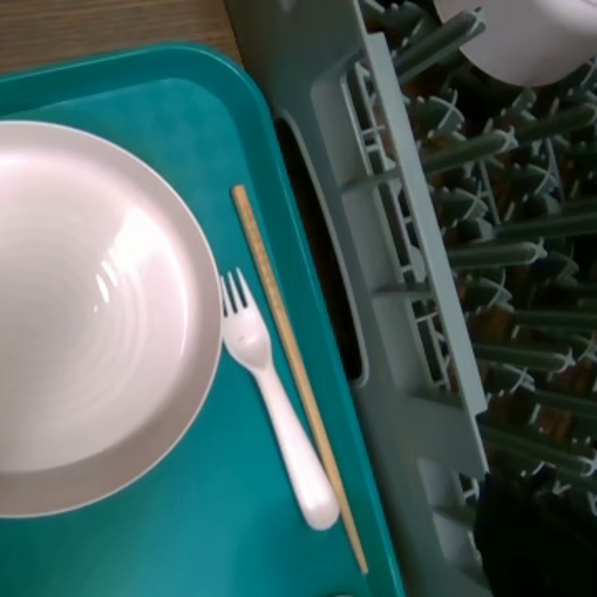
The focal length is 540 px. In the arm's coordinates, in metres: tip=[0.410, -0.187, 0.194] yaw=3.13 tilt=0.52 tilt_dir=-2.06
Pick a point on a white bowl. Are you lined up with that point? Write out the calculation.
White bowl: at (12, 304)
Where the gripper would land: (123, 365)
Error right in the picture ≈ -0.055 m
Error up in the picture ≈ 0.030 m
Picture right, in the arm's axes = (cos(yaw), sin(yaw)) = (cos(3.13), sin(3.13)) = (-1.000, 0.012)
Picture up, in the arm's axes = (-sin(yaw), cos(yaw)) = (-0.012, -1.000)
Move = error right * picture right + error up * picture up = -0.055 * (-1.000, 0.012) + 0.030 * (-0.012, -1.000) = (0.055, -0.031) m
Goal = tip + move = (0.410, -0.187) + (0.055, -0.031) = (0.465, -0.218) m
Length of the move = sqrt(0.055^2 + (-0.031)^2) = 0.063 m
Lined up (within 0.02 m)? 0.063 >= 0.02, so no
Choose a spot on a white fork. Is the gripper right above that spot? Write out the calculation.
White fork: at (247, 342)
Where the gripper would land: (123, 365)
Error right in the picture ≈ 0.066 m
Error up in the picture ≈ 0.012 m
Picture right, in the arm's axes = (cos(yaw), sin(yaw)) = (cos(3.13), sin(3.13)) = (-1.000, 0.012)
Picture up, in the arm's axes = (-sin(yaw), cos(yaw)) = (-0.012, -1.000)
Move = error right * picture right + error up * picture up = 0.066 * (-1.000, 0.012) + 0.012 * (-0.012, -1.000) = (-0.066, -0.011) m
Goal = tip + move = (0.410, -0.187) + (-0.066, -0.011) = (0.344, -0.198) m
Length of the move = sqrt((-0.066)^2 + (-0.011)^2) = 0.067 m
Lined up (within 0.02 m)? 0.067 >= 0.02, so no
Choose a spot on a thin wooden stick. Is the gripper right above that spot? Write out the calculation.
Thin wooden stick: at (241, 198)
Where the gripper would land: (123, 365)
Error right in the picture ≈ 0.061 m
Error up in the picture ≈ 0.090 m
Picture right, in the arm's axes = (cos(yaw), sin(yaw)) = (cos(3.13), sin(3.13)) = (-1.000, 0.012)
Picture up, in the arm's axes = (-sin(yaw), cos(yaw)) = (-0.012, -1.000)
Move = error right * picture right + error up * picture up = 0.061 * (-1.000, 0.012) + 0.090 * (-0.012, -1.000) = (-0.062, -0.089) m
Goal = tip + move = (0.410, -0.187) + (-0.062, -0.089) = (0.348, -0.276) m
Length of the move = sqrt((-0.062)^2 + (-0.089)^2) = 0.108 m
Lined up (within 0.02 m)? 0.108 >= 0.02, so no
